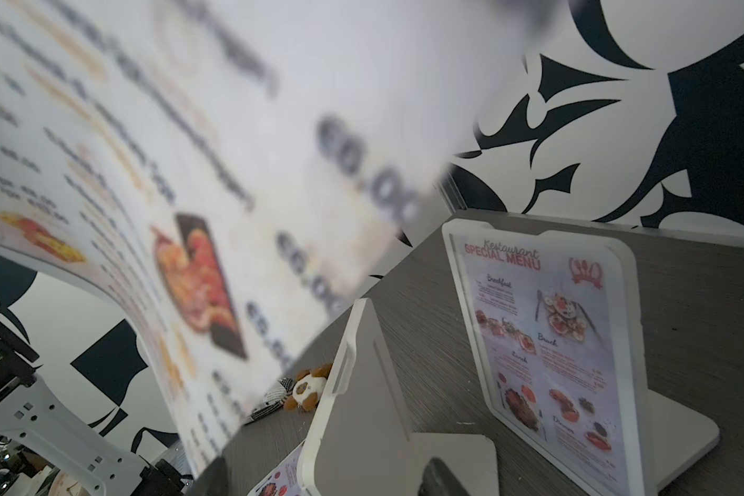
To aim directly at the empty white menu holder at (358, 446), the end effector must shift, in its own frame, down.
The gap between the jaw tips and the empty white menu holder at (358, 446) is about 195 millimeters.
